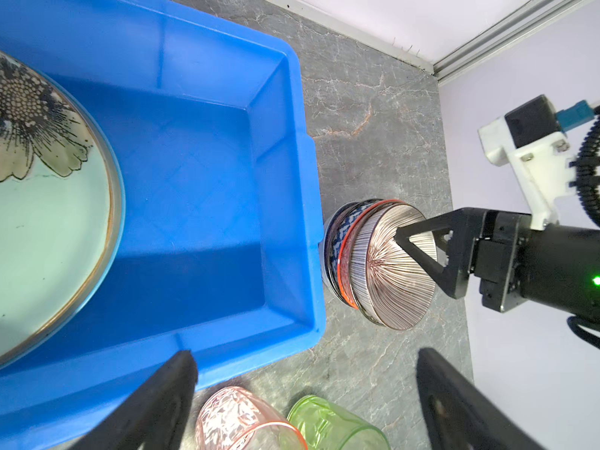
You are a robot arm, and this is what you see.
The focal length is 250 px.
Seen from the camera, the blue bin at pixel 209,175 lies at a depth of 10 inches.
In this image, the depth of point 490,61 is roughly 19 inches.
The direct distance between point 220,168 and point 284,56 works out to 5 inches.
